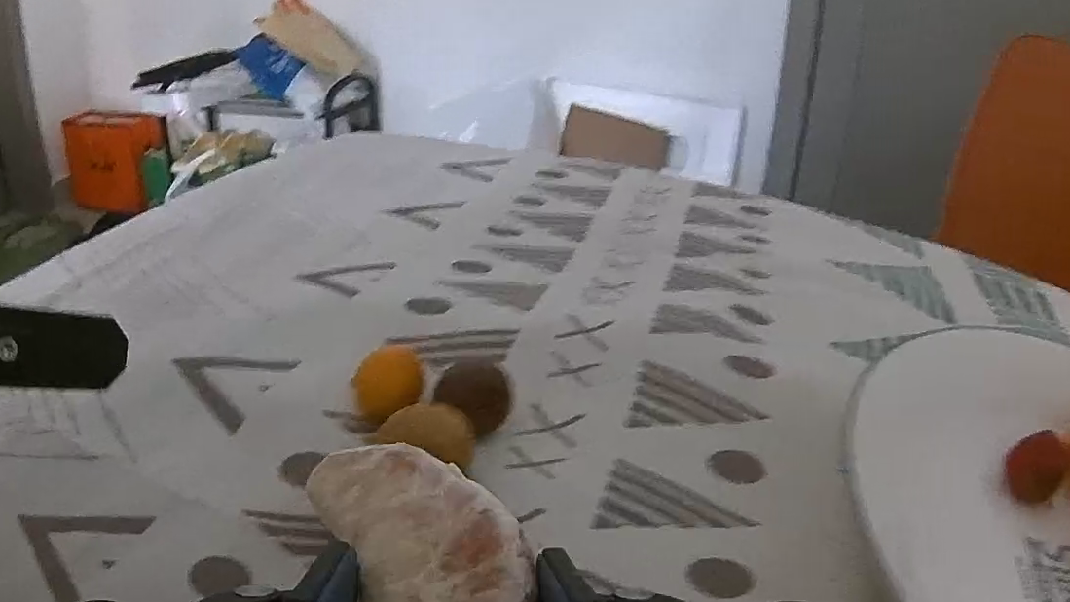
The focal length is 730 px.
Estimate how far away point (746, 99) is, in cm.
143.6
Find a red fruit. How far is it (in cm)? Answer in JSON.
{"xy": [1038, 466], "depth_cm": 18.6}
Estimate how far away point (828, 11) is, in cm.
123.1
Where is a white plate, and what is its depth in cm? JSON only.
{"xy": [989, 584], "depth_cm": 16.8}
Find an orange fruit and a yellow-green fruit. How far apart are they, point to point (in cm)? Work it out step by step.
Orange fruit: pixel (388, 382), depth ~ 23.7 cm
Yellow-green fruit: pixel (431, 426), depth ~ 21.0 cm
Difference in the image plane ~ 1.9 cm
Depth difference = 23.7 - 21.0 = 2.7 cm
Straight-line distance = sqrt(difference in the image plane**2 + depth difference**2) = sqrt(1.9**2 + 2.7**2) = 3.3 cm
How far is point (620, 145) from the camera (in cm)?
157.7
